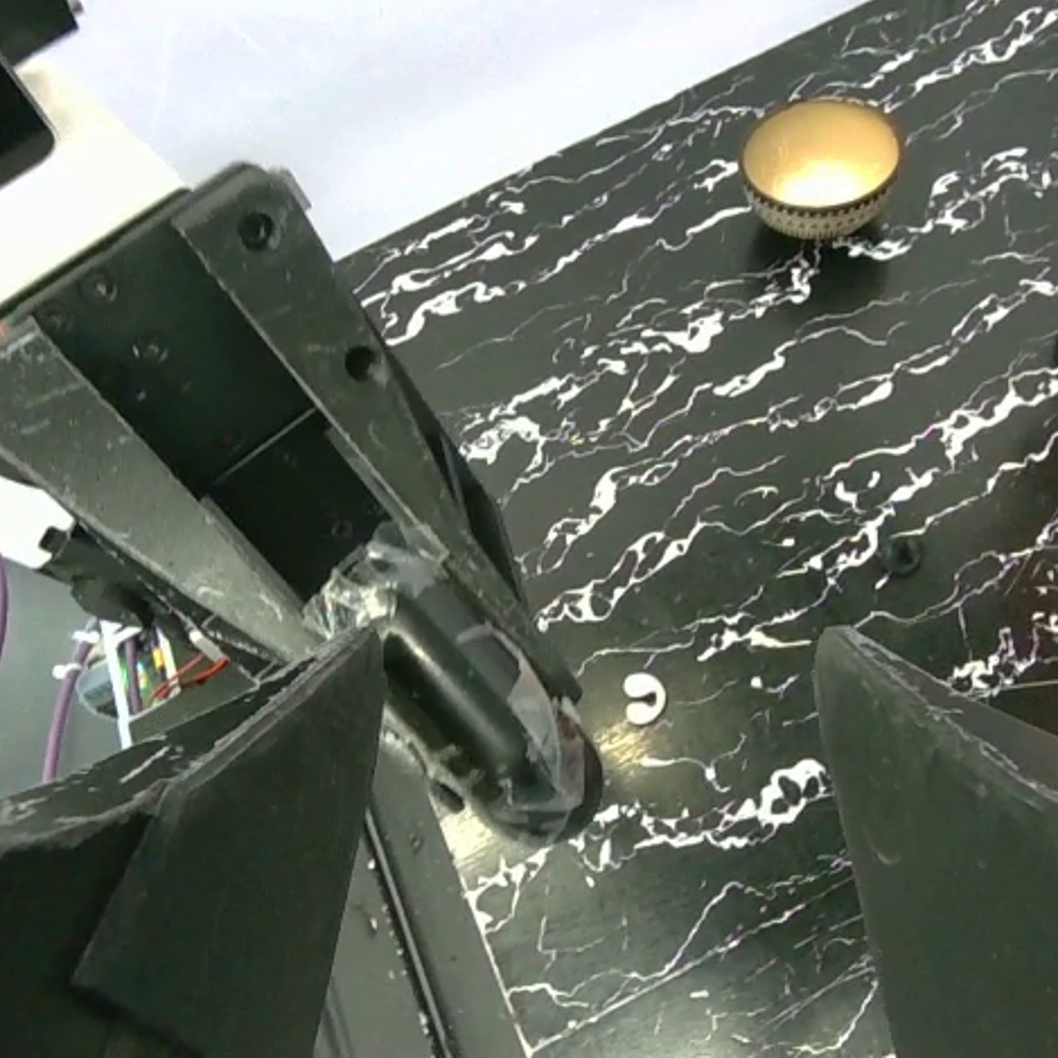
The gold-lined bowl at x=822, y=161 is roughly 0.10 metres across.
